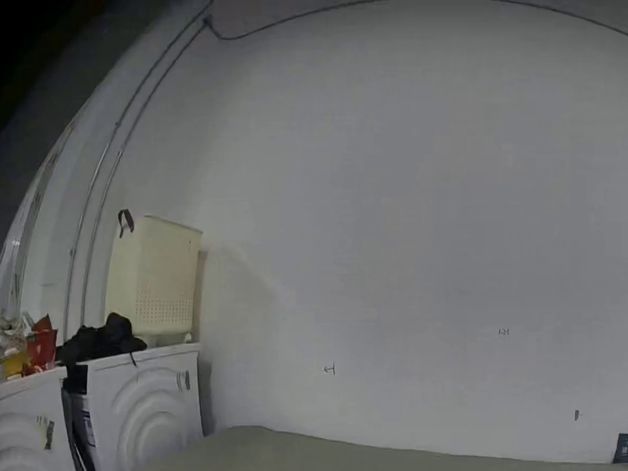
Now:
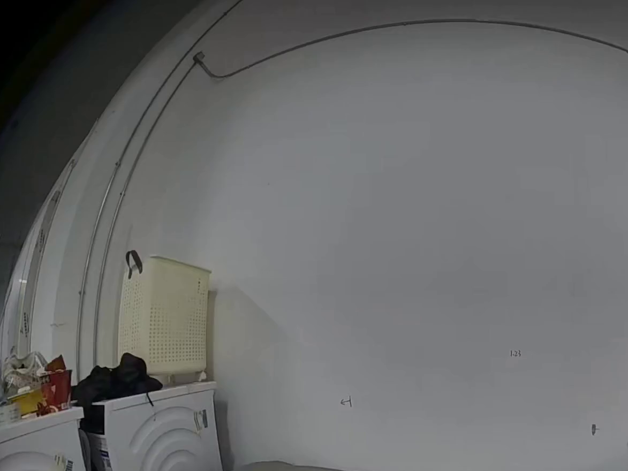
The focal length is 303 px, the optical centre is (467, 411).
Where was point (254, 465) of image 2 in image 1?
[234, 429]
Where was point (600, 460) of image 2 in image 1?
[581, 447]
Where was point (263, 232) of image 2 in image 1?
[259, 193]
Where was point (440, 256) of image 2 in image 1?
[436, 228]
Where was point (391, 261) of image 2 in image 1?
[385, 230]
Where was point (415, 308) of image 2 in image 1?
[406, 279]
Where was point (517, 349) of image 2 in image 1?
[506, 328]
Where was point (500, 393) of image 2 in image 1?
[485, 371]
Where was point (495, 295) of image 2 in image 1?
[488, 272]
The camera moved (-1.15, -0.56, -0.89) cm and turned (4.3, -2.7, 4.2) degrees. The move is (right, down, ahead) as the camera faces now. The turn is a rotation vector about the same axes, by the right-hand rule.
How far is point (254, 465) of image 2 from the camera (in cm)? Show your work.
In image 1: (234, 429)
Lens distortion: too large to triangulate
Depth by eye: about 105.0 cm
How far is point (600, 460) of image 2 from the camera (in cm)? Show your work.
In image 1: (581, 447)
Lens distortion: too large to triangulate
Depth by eye: about 117.5 cm
